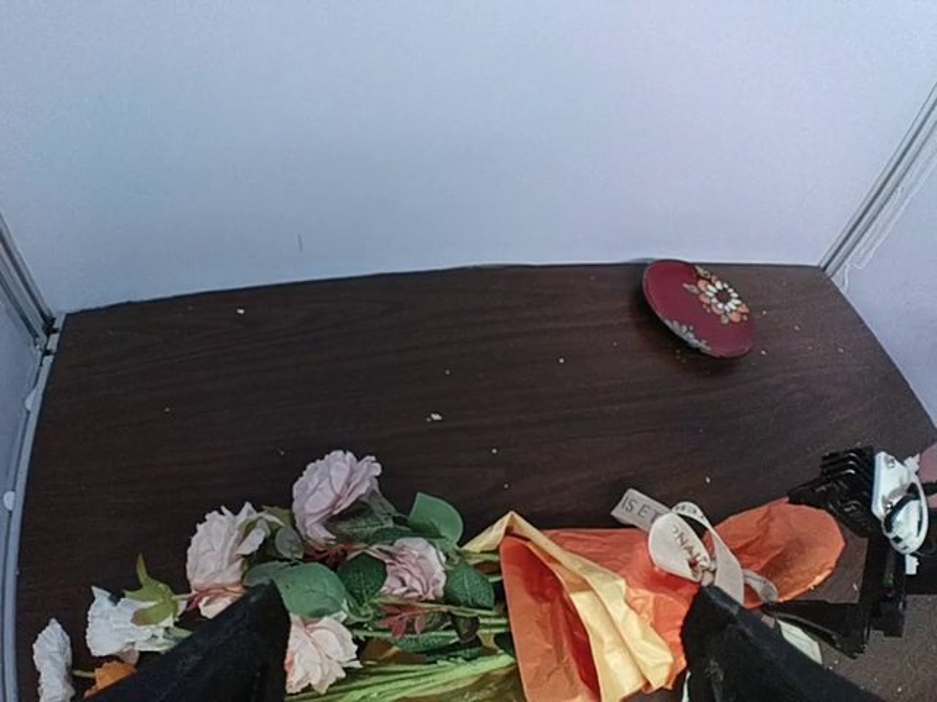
**Straight-line distance, gripper fingertips to the bouquet @ (398, 613)?
a) 25.8 inches
b) 49.7 inches
c) 7.0 inches
d) 13.4 inches**
c

